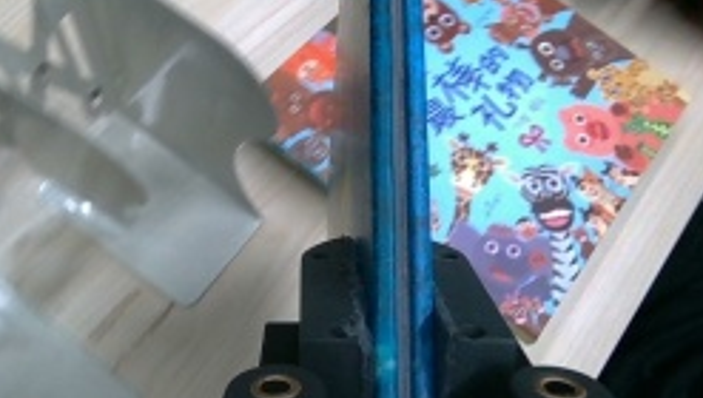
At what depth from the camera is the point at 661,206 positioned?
510 millimetres

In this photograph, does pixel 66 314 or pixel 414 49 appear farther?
pixel 66 314

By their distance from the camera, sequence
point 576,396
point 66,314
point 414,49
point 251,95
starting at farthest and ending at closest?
point 66,314
point 251,95
point 414,49
point 576,396

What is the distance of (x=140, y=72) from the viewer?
370mm

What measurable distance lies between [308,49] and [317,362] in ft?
1.34

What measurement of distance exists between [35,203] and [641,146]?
44.7 centimetres

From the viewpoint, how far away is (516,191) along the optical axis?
0.45 metres

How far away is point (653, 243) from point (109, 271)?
1.345ft

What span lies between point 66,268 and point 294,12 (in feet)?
0.89

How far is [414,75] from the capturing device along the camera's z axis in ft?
0.30

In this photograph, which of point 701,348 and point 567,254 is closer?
point 567,254

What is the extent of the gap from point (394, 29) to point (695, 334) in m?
0.54

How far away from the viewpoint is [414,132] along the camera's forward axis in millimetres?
90

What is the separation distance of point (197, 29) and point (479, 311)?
0.25 metres

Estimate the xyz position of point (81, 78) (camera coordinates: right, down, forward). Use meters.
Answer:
(-0.172, -0.076, 0.390)

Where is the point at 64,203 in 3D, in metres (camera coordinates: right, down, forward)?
(-0.199, 0.003, 0.418)

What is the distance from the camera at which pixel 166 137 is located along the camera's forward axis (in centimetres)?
43.2

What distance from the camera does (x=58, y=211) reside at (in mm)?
416

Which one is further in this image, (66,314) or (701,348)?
(701,348)

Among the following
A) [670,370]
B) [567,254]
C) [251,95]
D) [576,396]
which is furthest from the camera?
[670,370]

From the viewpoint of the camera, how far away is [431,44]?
49.0cm

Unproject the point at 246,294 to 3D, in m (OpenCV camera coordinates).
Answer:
(-0.073, 0.066, 0.418)

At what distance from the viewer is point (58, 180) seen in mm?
393
